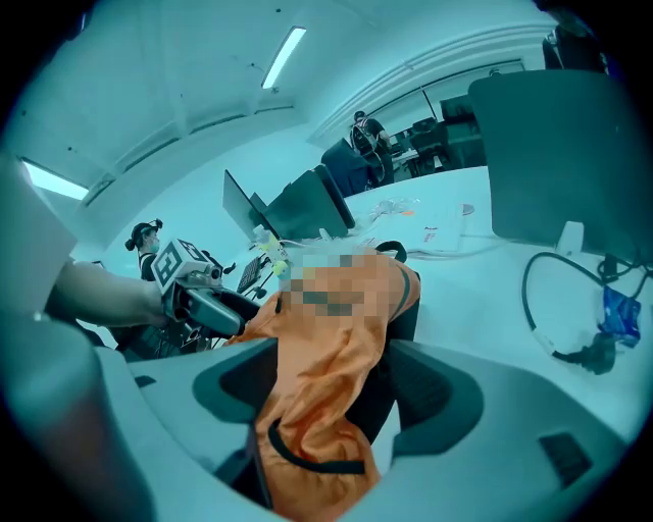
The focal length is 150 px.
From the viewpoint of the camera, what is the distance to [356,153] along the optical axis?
0.957 meters

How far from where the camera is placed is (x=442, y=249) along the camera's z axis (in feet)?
0.816

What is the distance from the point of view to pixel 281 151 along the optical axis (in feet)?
8.794

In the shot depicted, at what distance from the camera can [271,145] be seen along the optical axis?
2575mm

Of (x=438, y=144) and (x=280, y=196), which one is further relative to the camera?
(x=438, y=144)

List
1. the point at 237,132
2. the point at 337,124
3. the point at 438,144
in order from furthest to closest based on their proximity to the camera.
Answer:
1. the point at 337,124
2. the point at 237,132
3. the point at 438,144

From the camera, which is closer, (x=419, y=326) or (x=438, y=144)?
(x=419, y=326)

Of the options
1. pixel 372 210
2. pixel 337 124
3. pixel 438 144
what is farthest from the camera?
pixel 337 124

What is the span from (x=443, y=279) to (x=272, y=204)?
2.494ft

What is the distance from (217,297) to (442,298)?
1.147 ft

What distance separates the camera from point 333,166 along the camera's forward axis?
113.4 centimetres

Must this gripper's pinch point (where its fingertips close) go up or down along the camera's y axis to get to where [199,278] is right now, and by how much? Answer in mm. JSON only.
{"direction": "up", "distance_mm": 30}

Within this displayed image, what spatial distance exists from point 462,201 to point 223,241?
2.925 m

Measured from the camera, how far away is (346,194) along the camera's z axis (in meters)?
1.210

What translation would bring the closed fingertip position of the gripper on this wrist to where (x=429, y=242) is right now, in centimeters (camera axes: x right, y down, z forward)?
(21.3, -9.8, 17.4)

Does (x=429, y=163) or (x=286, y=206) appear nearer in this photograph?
(x=286, y=206)

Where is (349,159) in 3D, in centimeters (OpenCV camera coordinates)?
(15.4, -75.8, 98.5)

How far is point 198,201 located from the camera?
80.47 inches

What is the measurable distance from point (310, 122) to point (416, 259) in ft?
13.930

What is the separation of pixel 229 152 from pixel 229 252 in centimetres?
189.1

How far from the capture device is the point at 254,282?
67.0cm

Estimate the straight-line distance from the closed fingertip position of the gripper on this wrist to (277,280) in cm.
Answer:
39.3

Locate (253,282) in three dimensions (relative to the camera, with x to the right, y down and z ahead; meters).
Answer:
(-0.345, 0.087, 0.669)

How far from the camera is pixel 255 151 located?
2.435 metres

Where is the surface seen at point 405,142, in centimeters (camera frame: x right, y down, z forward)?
(144.3, -228.1, 225.6)

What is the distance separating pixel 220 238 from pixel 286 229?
84.50 inches

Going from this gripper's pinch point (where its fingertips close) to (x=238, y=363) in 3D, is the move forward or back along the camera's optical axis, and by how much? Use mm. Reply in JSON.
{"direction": "back", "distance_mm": 54}
